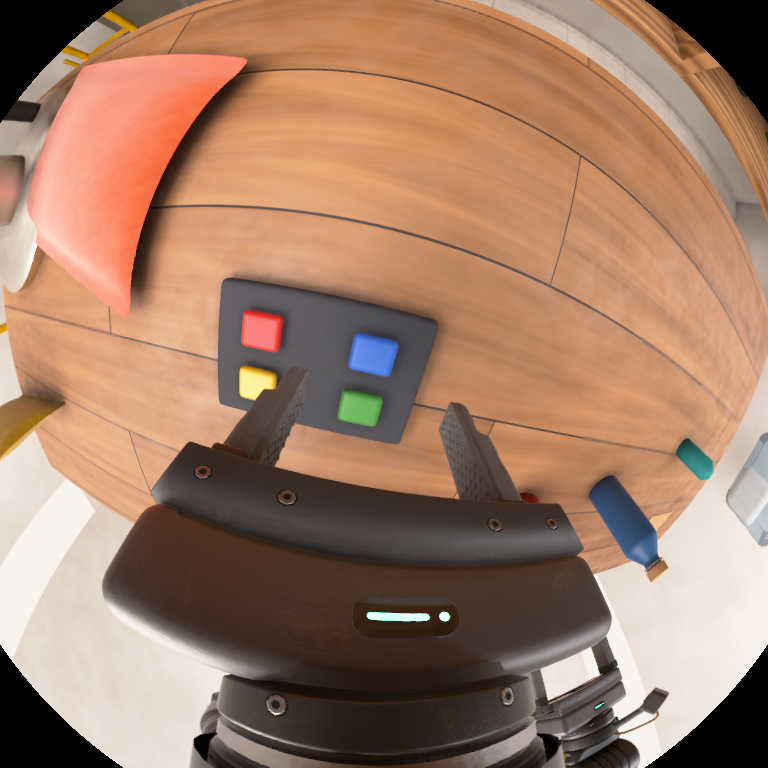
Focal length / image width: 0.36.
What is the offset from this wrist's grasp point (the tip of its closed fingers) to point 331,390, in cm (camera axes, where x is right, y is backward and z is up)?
(-4.0, -7.7, 0.4)

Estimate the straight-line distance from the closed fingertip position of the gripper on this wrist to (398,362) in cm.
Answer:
7.4

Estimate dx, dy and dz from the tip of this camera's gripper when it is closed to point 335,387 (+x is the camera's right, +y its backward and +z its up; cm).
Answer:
(-3.6, -7.6, 0.7)

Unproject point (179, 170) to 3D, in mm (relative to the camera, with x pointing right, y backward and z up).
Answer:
(-184, -150, 192)

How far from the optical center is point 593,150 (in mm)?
143

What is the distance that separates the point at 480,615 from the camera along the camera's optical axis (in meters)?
0.037

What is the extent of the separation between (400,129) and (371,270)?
0.122 metres

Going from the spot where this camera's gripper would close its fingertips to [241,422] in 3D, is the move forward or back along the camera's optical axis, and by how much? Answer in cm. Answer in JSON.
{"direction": "back", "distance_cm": 6.2}

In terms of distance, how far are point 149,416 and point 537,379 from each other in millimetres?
442

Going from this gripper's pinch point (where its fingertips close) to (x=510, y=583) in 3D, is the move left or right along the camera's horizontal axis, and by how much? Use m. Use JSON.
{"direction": "right", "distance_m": 0.030}

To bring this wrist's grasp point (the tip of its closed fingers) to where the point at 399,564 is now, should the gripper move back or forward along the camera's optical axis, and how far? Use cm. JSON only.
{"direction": "back", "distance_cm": 10.5}

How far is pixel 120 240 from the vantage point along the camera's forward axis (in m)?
0.144

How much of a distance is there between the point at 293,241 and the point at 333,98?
13.1 cm

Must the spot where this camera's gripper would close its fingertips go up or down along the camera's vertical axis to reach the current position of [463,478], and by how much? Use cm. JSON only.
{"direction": "down", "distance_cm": 3.1}

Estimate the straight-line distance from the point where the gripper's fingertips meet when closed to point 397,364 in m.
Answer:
0.074

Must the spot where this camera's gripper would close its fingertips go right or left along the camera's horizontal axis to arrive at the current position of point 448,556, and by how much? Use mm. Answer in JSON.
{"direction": "right", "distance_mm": 17}

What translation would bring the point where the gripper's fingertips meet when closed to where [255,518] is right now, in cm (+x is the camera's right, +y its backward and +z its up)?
(-2.2, 10.5, -1.7)

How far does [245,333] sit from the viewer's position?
19.7 centimetres

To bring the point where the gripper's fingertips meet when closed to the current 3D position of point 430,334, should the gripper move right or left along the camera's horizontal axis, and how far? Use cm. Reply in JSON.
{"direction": "right", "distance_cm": 3.9}

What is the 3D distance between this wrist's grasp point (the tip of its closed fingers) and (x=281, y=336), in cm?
10.6
